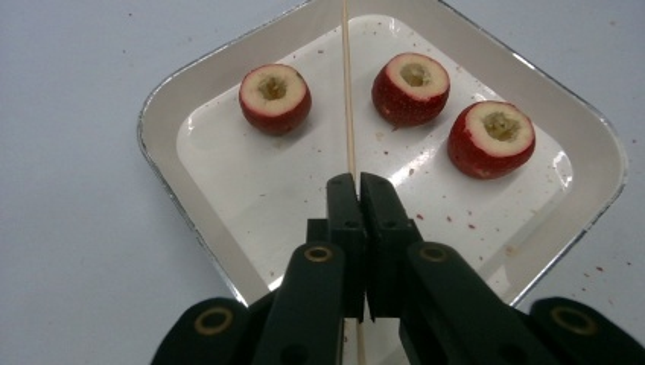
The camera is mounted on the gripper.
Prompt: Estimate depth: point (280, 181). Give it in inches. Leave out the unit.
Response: 5.3

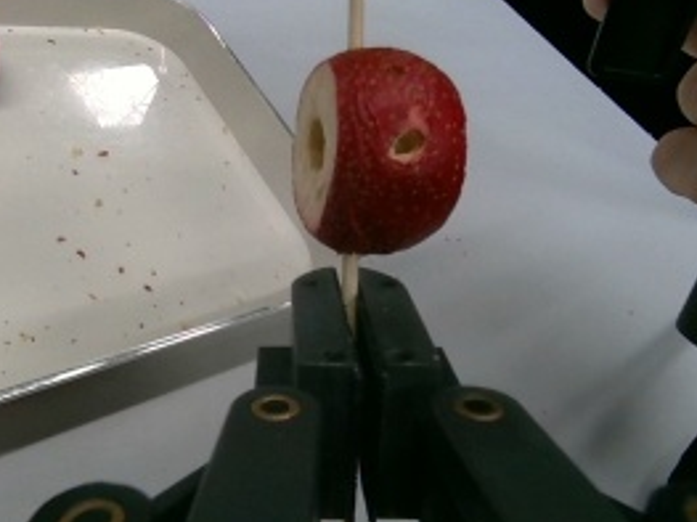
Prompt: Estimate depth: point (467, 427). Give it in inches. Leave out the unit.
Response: 2.6

